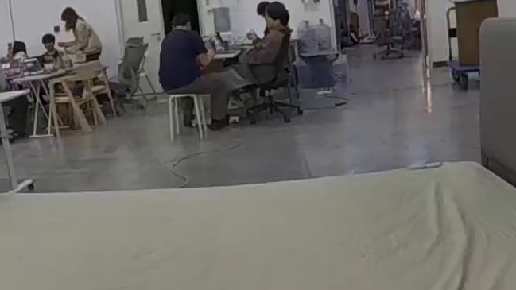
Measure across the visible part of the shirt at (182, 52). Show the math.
Actual size ≈ 56.4 cm
Opposite edges: (179, 88), (185, 28)
Size in the image = √((185 − 179)² + (88 − 28)²) = 60 px
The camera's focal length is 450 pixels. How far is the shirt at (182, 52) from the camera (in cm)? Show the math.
Distance = focal length × actual size / size in the image = 450 × 56.4 / 60 = 423.0 cm
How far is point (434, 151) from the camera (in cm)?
329.4
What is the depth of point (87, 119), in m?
5.491
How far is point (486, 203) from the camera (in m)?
1.132
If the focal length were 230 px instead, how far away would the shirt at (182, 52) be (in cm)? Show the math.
Distance = focal length × actual size / size in the image = 230 × 56.4 / 60 = 216.2 cm
